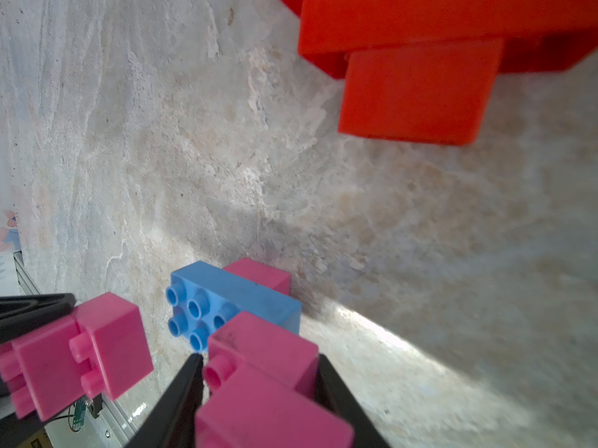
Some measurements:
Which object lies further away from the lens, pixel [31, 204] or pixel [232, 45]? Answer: pixel [31, 204]
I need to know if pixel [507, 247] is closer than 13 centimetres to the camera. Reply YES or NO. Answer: YES.
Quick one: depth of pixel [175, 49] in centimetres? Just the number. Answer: 13.7
